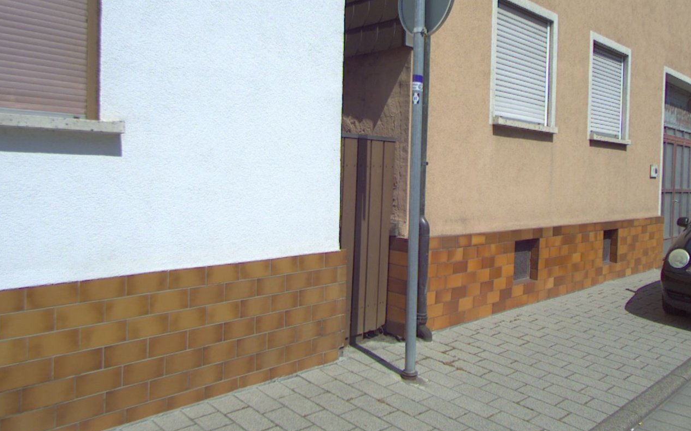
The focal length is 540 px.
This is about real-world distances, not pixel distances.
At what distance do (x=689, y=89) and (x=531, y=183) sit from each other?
23.1 feet

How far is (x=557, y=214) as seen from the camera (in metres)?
6.70

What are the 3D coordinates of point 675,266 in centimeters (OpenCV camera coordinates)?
(350, 52, 571)

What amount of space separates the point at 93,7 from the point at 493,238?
4.16m

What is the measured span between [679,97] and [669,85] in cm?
62

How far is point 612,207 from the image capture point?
7.84 meters

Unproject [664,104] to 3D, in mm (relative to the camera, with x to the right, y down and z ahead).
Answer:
(5877, -1958, 9745)

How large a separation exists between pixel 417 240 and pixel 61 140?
94.7 inches

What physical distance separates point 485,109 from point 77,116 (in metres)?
3.93

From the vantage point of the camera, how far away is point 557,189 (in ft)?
21.9

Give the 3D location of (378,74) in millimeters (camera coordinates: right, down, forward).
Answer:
(317, -1268, 4999)

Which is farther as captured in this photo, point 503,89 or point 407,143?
point 503,89

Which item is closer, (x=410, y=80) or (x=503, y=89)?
(x=410, y=80)

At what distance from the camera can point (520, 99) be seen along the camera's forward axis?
19.8ft

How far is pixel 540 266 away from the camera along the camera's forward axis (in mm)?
6349

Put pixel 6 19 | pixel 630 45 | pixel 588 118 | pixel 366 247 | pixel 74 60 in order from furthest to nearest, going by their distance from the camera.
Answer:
1. pixel 630 45
2. pixel 588 118
3. pixel 366 247
4. pixel 74 60
5. pixel 6 19

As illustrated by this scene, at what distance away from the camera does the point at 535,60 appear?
623cm

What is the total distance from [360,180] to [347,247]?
0.59 meters

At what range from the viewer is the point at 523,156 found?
605 centimetres

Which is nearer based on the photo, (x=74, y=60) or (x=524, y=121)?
(x=74, y=60)

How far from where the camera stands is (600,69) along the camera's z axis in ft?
24.7

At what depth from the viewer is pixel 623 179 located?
8027 millimetres

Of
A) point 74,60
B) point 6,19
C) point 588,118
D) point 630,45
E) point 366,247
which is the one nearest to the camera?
point 6,19
